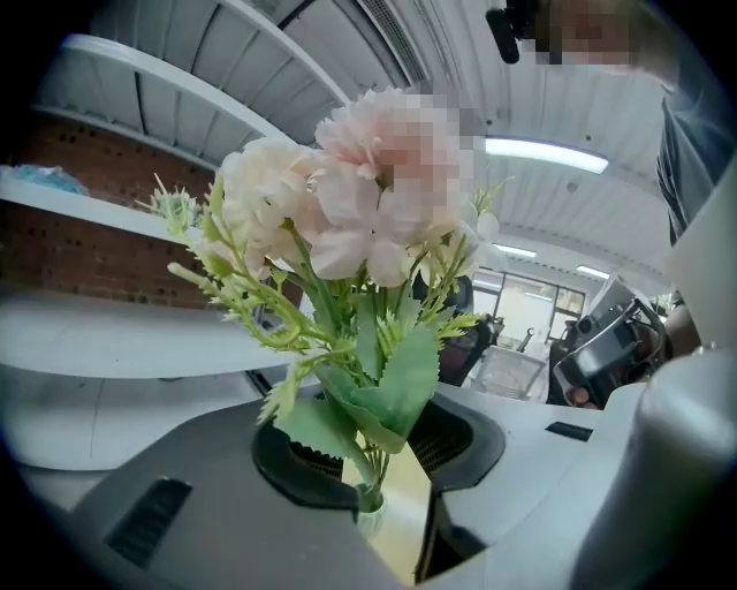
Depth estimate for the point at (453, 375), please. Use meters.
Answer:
0.64 m
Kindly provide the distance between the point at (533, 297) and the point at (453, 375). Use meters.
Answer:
5.39 m
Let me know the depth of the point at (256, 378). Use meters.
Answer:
1.11 m
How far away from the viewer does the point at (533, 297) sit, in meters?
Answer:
3.90 m
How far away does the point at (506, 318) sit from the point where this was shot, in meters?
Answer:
4.26 m
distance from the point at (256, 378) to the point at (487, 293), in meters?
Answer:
5.66 m
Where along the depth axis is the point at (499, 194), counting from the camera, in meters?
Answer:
2.08 m
